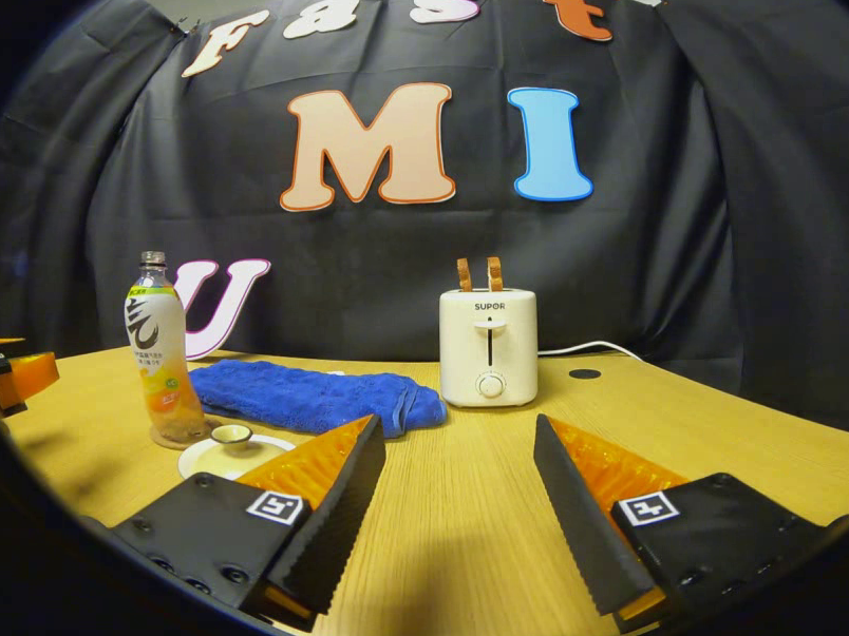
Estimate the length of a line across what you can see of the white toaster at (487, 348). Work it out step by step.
Physical span ≈ 12.5 cm
Endpoints: (439, 348), (536, 348)
Span in pixels = 536 - 439 = 97 px
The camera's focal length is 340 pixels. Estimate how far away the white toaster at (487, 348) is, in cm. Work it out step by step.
Distance = focal length * physical span / span in pixels = 340 * 12.5 / 97 = 43.8 cm
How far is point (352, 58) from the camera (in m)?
0.651
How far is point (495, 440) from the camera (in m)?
0.322
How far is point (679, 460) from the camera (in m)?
0.221
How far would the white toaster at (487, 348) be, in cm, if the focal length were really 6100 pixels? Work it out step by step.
Distance = focal length * physical span / span in pixels = 6100 * 12.5 / 97 = 786.1 cm
